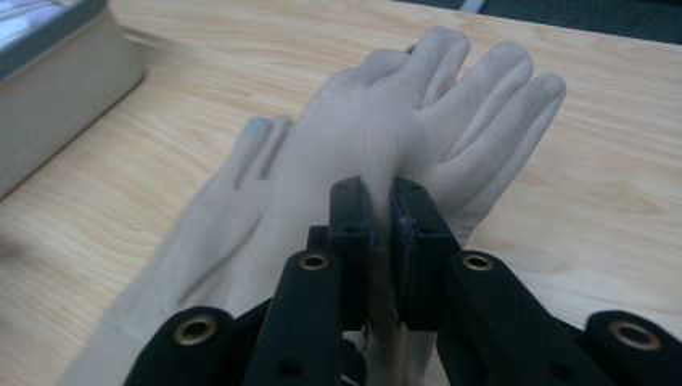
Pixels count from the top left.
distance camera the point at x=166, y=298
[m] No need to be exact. 0.23 metres.
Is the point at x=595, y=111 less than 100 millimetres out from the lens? Nope.
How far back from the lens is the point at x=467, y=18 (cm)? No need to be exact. 36 centimetres.
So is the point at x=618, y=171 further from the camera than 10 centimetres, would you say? Yep.
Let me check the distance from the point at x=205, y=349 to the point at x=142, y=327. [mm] 208 millimetres.
